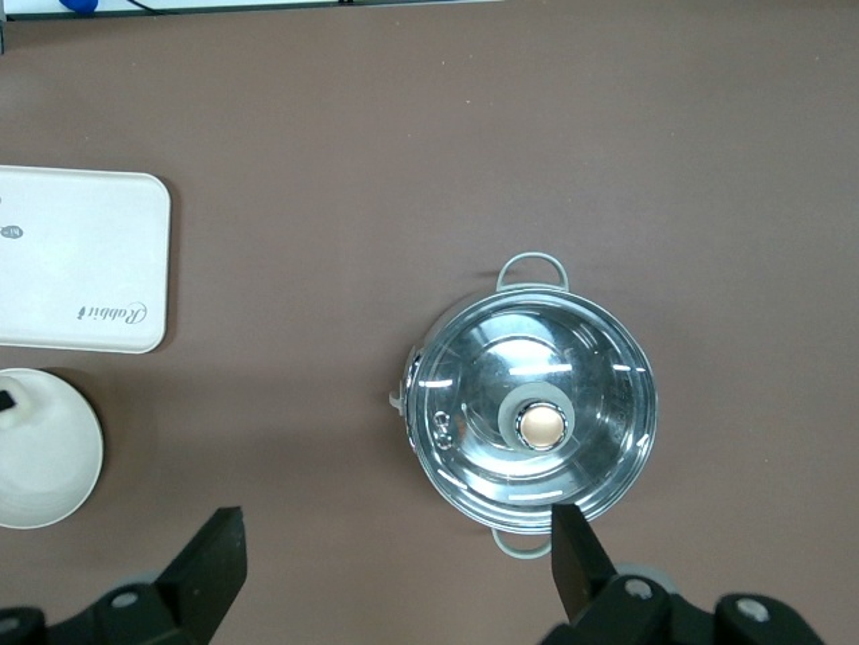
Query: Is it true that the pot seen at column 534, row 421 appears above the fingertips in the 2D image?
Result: Yes.
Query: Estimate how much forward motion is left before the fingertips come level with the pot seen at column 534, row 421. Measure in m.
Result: 0.297 m.
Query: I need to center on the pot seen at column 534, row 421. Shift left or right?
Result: Right.
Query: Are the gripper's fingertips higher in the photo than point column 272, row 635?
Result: Yes.
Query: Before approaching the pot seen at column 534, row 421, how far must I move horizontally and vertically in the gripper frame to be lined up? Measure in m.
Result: 0.105 m right, 0.062 m down.
